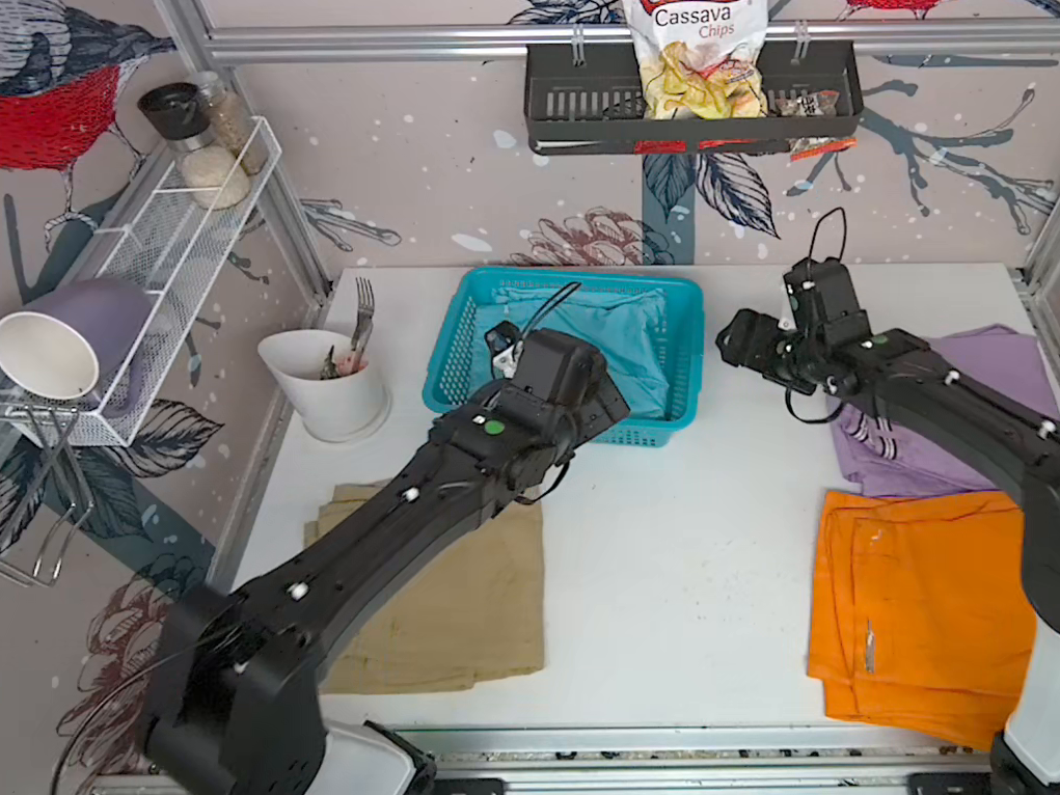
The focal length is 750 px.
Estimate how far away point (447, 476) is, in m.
0.548
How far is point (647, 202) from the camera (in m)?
1.191
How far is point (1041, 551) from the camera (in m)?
0.522
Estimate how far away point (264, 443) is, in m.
1.106
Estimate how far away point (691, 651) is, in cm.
85.6
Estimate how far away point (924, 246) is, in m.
1.248
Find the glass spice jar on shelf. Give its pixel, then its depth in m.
(236, 122), 0.875 m
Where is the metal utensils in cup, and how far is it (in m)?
(353, 359), 1.020 m
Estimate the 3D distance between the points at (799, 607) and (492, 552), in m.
0.373
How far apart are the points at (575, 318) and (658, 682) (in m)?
0.494
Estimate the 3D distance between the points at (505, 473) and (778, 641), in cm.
45.9
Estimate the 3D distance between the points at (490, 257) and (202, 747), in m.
0.909
